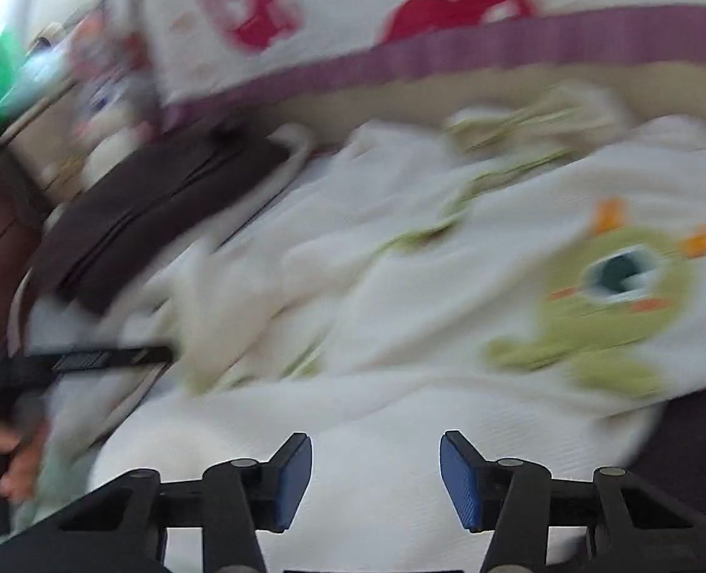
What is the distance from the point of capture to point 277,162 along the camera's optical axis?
1.922ft

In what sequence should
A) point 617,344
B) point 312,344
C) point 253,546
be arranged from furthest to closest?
point 312,344
point 617,344
point 253,546

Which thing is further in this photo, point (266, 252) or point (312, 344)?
point (266, 252)

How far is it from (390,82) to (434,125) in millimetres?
68

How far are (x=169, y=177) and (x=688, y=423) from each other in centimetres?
57.6

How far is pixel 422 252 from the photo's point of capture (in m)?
0.295

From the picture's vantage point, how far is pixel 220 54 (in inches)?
25.50

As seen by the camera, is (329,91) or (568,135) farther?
(329,91)

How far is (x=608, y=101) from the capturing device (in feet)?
0.992

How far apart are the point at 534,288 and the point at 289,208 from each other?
26.9 centimetres

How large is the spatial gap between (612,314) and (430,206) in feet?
0.573

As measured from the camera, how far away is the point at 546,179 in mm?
274

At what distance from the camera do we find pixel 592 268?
232 mm

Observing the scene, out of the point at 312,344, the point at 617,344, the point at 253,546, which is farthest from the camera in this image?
the point at 312,344

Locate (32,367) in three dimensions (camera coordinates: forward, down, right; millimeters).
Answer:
(249, 46, -211)

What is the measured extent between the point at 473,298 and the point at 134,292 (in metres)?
0.410

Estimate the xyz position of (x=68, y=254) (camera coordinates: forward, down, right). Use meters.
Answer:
(0.464, -0.047, -0.328)

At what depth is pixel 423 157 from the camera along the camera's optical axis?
0.407 metres

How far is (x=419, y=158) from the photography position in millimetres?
409

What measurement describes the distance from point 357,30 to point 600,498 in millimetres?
486

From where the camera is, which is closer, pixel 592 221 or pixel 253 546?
pixel 253 546

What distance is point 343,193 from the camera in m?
0.426

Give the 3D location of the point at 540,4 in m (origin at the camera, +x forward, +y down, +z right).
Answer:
(0.290, -0.223, 0.139)
